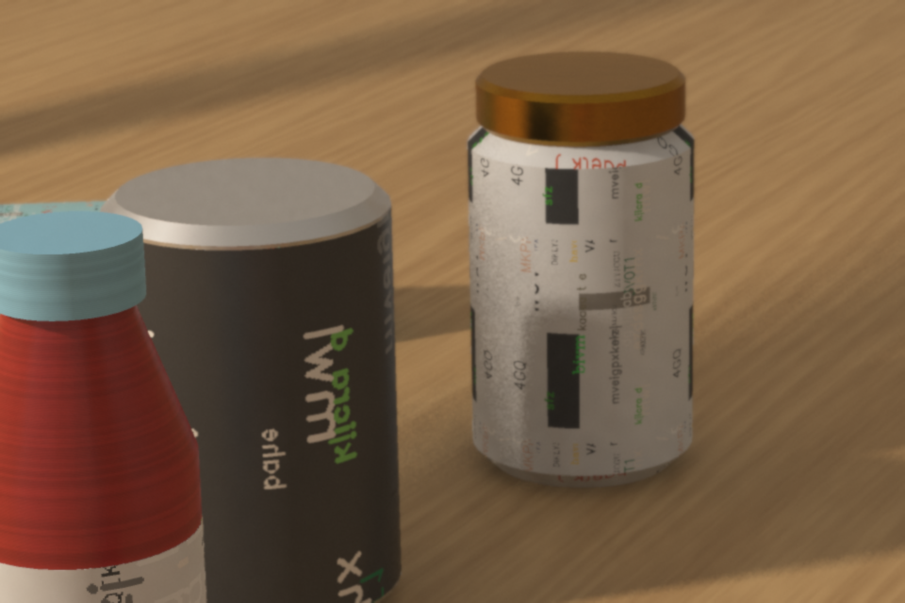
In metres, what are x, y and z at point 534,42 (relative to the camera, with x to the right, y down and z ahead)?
(0.041, -0.130, 1.381)

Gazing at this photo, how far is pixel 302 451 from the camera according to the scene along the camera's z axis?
683mm

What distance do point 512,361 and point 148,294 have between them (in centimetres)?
14.6

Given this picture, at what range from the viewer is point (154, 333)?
2.223ft

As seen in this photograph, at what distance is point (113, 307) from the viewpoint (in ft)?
1.698

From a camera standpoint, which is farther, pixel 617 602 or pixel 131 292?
pixel 617 602

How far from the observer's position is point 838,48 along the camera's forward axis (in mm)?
1355

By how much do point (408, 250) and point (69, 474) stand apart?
523 mm

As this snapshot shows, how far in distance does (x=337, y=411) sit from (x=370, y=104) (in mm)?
588

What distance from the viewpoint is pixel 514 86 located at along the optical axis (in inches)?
30.38

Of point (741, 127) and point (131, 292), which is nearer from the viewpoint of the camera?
point (131, 292)

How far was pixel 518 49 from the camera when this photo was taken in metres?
1.367

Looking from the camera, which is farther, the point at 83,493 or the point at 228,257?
the point at 228,257

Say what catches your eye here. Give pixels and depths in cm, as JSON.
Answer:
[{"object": "jar", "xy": [582, 268], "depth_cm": 77.0}]

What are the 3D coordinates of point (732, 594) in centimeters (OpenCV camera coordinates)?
(7.3, 7.7, 72.1)

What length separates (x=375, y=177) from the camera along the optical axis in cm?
113.6

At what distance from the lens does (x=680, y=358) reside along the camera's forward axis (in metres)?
0.794

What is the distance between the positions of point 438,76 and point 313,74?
0.200 feet
